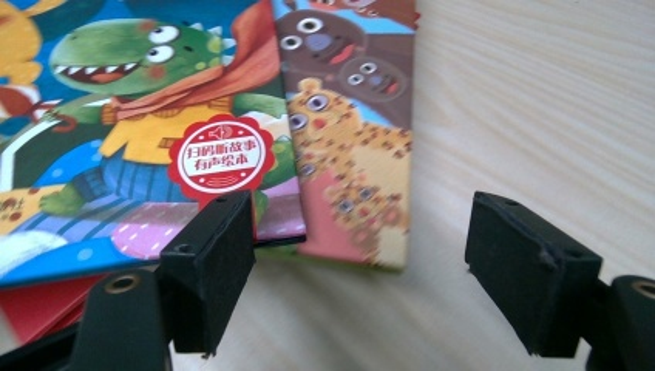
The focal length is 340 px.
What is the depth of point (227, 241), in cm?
7.4
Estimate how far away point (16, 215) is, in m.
0.101
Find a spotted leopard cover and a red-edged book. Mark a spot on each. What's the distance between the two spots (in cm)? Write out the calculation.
Spotted leopard cover: pixel (351, 166), depth: about 12.8 cm
Red-edged book: pixel (39, 305), depth: about 10.0 cm
Gap across the image: about 10.5 cm
Depth gap = 12.8 - 10.0 = 2.8 cm
Distance = sqrt(gap across the image^2 + depth gap^2) = sqrt(10.5^2 + 2.8^2) = 10.9 cm
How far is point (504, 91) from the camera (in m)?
0.186
